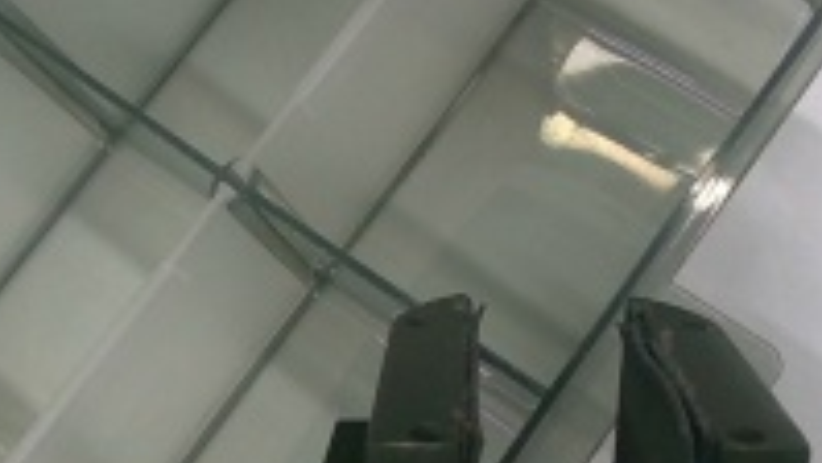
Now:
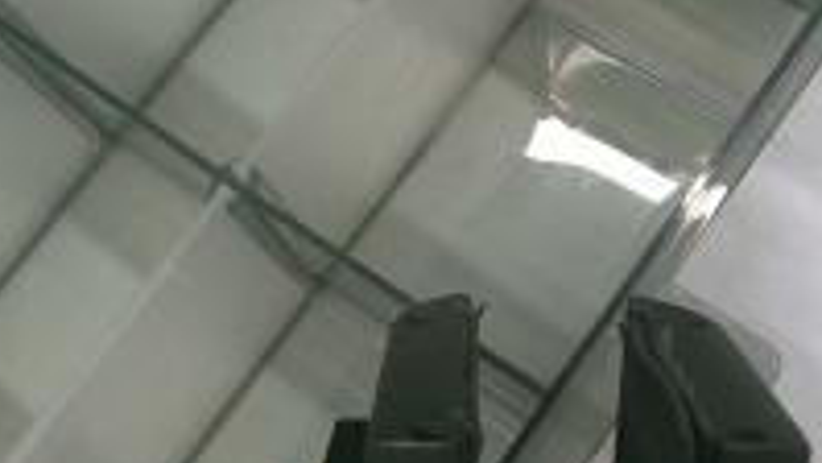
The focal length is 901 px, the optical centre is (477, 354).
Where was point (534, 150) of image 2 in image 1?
[538, 147]
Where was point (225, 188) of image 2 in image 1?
[226, 187]
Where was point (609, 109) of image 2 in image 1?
[613, 105]
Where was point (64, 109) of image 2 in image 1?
[67, 106]
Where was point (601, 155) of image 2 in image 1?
[604, 151]
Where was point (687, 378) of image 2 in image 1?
on the gripper
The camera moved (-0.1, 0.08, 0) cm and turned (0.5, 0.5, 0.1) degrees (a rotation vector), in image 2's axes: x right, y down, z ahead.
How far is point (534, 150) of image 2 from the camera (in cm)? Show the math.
Same point in image 1: (538, 147)
Lens distortion: small
With the camera's turn undone = (538, 147) rotated by (-0.5, -0.5, -0.1) degrees = (530, 155)
Shift in y = 155 - 150 = 5 px, too small to triangulate
Depth ≈ 15.1 cm
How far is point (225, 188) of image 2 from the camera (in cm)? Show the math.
Same point in image 1: (226, 187)
Lens distortion: small
With the camera's turn undone = (226, 187) rotated by (-0.5, -0.5, -0.1) degrees = (218, 195)
Shift in x = 218 - 225 = -7 px, too small to triangulate
Depth ≈ 11.2 cm
